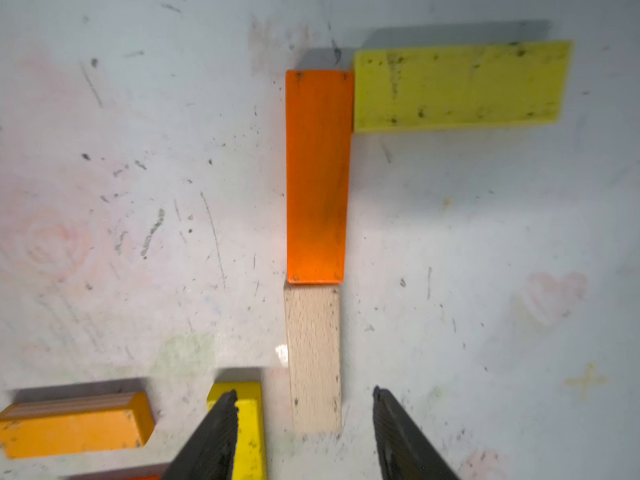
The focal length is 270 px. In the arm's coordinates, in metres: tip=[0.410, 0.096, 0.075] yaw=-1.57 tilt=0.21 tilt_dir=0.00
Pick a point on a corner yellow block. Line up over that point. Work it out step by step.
Corner yellow block: at (251, 445)
Going straight down, the gripper lands at: (300, 327)
Gap right in the image ≈ -0.029 m
Gap up in the image ≈ -0.075 m
Image right, in the arm's axes = (cos(yaw), sin(yaw)) = (cos(-1.57), sin(-1.57)) = (0.001, -1.000)
Image up, in the arm's axes = (-sin(yaw), cos(yaw)) = (1.000, 0.001)
Move = gap right × image right + gap up × image up = -0.029 × (0.001, -1.000) + (-0.075) × (1.000, 0.001) = (-0.075, 0.029) m
Target = tip + move = (0.410, 0.096) + (-0.075, 0.029) = (0.335, 0.125) m
Length of the move = √((-0.075)² + 0.029²) = 0.080 m
Lined up before the move (within 0.02 m)? 0.080 ≥ 0.02, so no
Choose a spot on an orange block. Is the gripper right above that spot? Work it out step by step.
Orange block: at (320, 91)
Going straight down, the gripper lands at: (300, 327)
Gap right in the image ≈ 0.007 m
Gap up in the image ≈ 0.105 m
Image right, in the arm's axes = (cos(yaw), sin(yaw)) = (cos(-1.57), sin(-1.57)) = (0.001, -1.000)
Image up, in the arm's axes = (-sin(yaw), cos(yaw)) = (1.000, 0.001)
Move = gap right × image right + gap up × image up = 0.007 × (0.001, -1.000) + 0.105 × (1.000, 0.001) = (0.105, -0.007) m
Target = tip + move = (0.410, 0.096) + (0.105, -0.007) = (0.515, 0.089) m
Length of the move = √(0.105² + (-0.007)²) = 0.105 m
Lined up (within 0.02 m)? 0.105 ≥ 0.02, so no
